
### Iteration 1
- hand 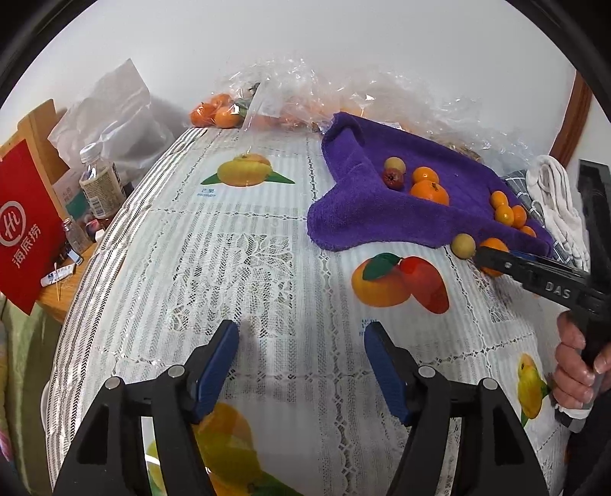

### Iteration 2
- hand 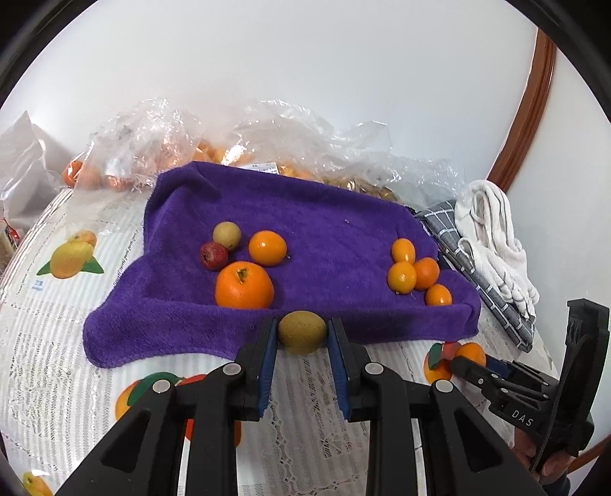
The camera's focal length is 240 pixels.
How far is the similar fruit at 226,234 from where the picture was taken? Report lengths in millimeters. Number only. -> 196
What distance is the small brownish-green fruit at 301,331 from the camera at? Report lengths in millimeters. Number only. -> 111
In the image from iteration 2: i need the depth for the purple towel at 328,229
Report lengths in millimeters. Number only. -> 288
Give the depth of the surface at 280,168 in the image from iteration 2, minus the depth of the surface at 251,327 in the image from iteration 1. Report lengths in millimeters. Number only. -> 189
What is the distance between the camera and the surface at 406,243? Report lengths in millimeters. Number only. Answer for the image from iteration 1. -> 186
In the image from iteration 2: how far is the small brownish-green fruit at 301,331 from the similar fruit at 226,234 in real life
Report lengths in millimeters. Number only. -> 122
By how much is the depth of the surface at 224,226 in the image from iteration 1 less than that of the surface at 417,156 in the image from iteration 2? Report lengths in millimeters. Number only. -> 264
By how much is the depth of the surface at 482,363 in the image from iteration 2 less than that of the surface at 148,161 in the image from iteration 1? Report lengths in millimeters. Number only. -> 164
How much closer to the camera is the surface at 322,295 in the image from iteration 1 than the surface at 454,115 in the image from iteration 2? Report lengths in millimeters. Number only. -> 219
